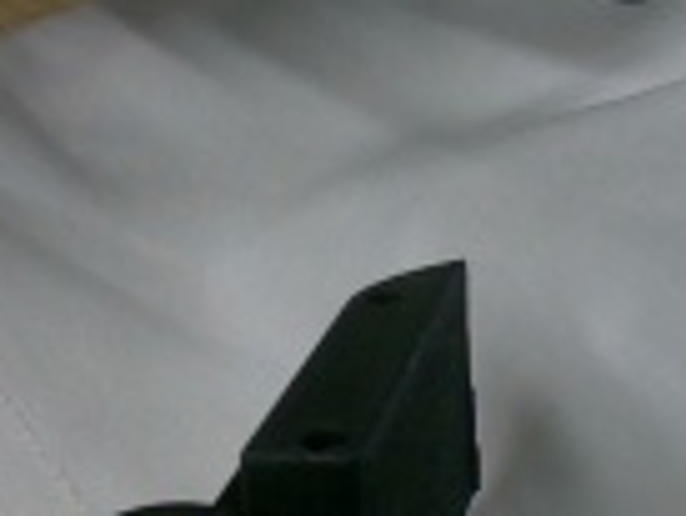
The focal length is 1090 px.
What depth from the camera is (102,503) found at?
0.441 ft

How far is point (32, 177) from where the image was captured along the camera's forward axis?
18.2cm

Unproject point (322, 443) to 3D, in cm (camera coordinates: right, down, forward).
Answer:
(-0.1, 1.2, 7.2)

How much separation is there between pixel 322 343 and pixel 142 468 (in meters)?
0.058

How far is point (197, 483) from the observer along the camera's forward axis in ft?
0.432

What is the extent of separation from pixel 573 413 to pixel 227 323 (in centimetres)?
5.6

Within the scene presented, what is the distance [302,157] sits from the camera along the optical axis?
168 millimetres

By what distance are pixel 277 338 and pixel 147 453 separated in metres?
0.021

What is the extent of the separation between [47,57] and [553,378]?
4.38 inches

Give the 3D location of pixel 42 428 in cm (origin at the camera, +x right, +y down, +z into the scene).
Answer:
(-3.5, 2.1, 14.6)

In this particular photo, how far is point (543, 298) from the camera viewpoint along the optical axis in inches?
4.88

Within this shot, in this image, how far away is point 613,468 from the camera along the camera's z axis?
104mm

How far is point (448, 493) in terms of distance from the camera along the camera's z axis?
0.089 m

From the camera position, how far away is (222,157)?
173mm

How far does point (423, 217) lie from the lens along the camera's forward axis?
0.474ft

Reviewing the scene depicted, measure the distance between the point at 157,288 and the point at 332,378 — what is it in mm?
86

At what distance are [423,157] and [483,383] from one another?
4.3 cm

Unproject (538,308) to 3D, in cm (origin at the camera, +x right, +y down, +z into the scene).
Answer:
(2.2, 0.6, 12.4)
